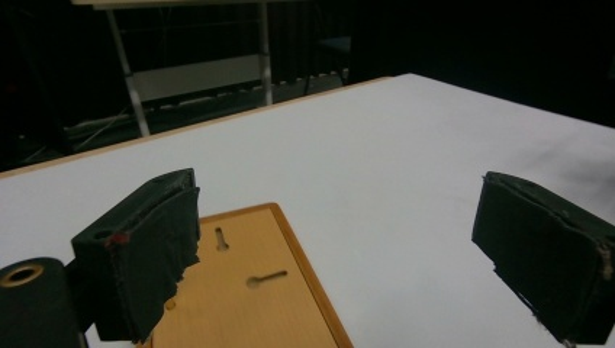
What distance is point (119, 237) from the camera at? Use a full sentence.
The estimated depth of point (119, 237) from the camera is 2.4 in.
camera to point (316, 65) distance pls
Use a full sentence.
The distance from the camera to point (316, 65) is 109.5 in.
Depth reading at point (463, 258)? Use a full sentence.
From where the picture was taken, point (463, 258) is about 10.8 in away.
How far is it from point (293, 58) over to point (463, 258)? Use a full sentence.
A straight line from point (293, 58) to point (463, 258) would be 101.4 in long.
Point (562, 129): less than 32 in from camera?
Yes.
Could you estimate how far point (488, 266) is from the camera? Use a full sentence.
The image puts point (488, 266) at a depth of 10.5 in.
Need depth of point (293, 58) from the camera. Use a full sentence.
Point (293, 58) appears at a camera distance of 103.0 in.
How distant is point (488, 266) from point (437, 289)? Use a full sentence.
From point (437, 289) to point (488, 266) it is 2.2 in.
